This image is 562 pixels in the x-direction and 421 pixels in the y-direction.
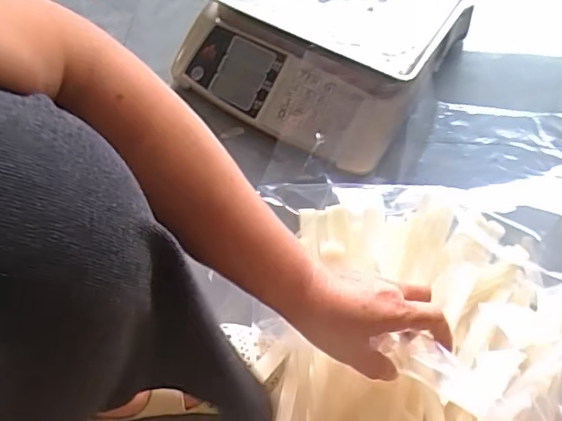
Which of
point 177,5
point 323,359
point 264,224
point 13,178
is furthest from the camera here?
point 177,5

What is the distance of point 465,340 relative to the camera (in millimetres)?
502

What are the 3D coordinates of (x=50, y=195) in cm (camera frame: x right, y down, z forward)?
(-8.1, -0.6, 19.4)

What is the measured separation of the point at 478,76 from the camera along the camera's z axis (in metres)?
0.801

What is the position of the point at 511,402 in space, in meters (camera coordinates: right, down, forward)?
(0.211, 0.175, 0.476)

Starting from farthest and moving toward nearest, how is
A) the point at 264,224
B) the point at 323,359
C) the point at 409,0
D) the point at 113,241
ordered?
the point at 409,0 > the point at 323,359 > the point at 264,224 > the point at 113,241

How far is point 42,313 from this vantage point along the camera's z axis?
195 mm

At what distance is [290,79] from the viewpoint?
28.54 inches

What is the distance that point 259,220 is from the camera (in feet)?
1.209

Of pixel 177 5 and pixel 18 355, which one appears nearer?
pixel 18 355

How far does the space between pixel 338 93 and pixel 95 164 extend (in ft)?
1.713

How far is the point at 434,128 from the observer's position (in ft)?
2.427

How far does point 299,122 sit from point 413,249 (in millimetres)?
264

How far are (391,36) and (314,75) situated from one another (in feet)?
0.380

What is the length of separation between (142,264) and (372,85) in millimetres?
516

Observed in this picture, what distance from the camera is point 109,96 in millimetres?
300

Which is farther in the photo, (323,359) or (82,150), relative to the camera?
(323,359)

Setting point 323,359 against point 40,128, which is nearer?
point 40,128

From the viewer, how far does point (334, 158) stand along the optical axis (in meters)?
0.699

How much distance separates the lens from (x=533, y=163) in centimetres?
69.8

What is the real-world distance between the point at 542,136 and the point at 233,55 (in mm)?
454

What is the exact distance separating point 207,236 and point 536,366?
0.342 m

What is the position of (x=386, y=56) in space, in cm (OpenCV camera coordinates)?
(14.0, -20.4, 68.3)
